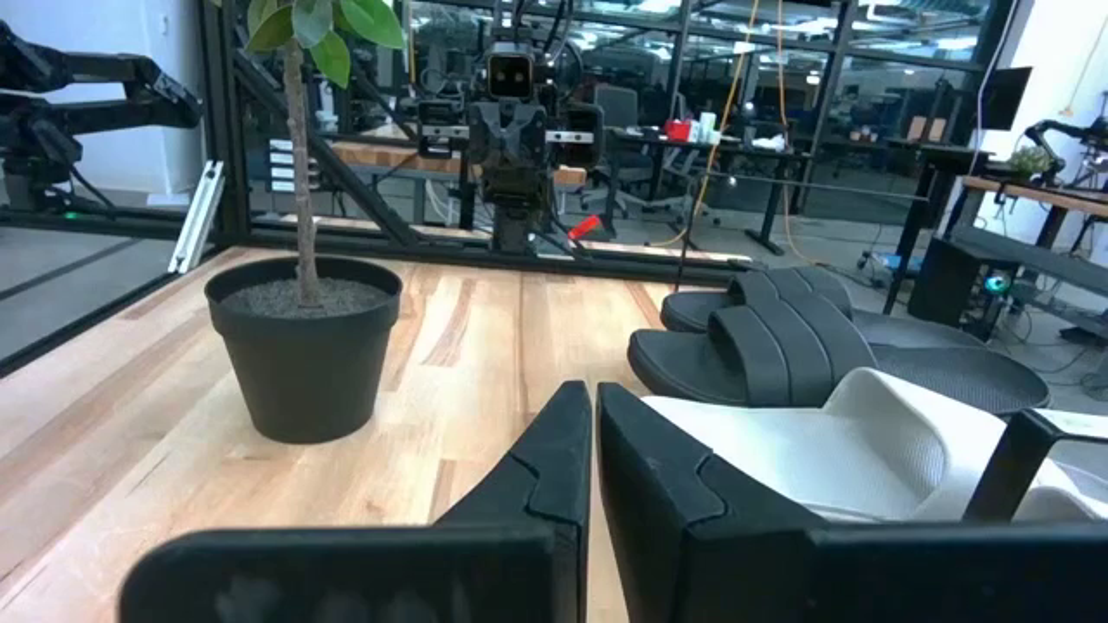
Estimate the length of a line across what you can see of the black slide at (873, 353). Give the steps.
True span ≈ 27.1 cm
Endpoints: (629, 345), (1009, 358)
Apparent span = √((1009 - 629)² + (358 - 345)²) = 380 px
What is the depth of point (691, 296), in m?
0.50
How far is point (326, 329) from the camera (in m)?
0.33
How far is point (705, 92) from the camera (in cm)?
477.4
